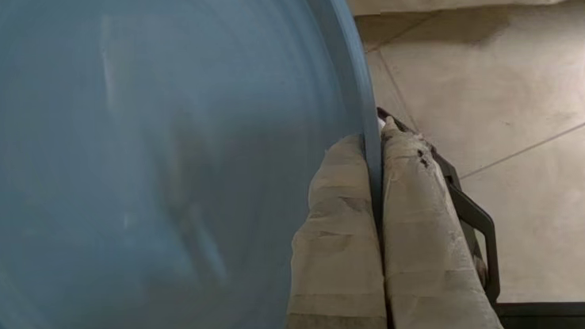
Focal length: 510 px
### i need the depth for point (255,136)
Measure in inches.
6.4 inches or so.

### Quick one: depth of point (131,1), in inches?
It's 6.5 inches away.

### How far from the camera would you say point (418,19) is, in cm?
Estimated at 104.9 centimeters.

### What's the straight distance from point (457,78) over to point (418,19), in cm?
It comes to 14.9 centimeters.

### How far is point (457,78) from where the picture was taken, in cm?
Approximately 103.1 centimeters.

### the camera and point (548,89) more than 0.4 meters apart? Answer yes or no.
yes

